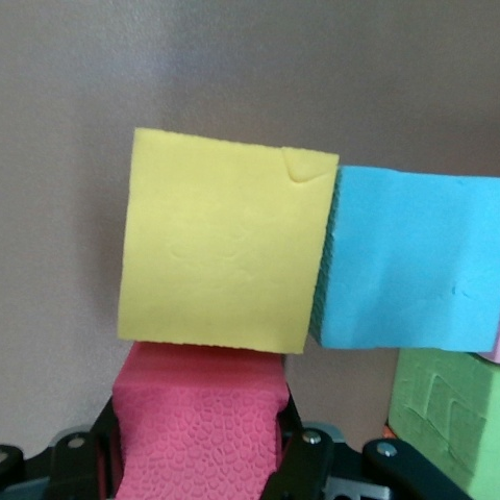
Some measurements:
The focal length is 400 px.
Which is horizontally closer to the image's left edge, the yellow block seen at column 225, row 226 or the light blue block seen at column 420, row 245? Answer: the yellow block
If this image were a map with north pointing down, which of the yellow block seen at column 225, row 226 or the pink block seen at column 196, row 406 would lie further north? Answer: the pink block
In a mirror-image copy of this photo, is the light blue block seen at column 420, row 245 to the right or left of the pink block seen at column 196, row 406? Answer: left
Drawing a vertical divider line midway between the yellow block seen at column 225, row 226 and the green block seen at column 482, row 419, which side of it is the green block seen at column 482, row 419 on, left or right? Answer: right
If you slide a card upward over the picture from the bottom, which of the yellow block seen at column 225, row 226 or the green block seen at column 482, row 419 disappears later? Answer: the yellow block
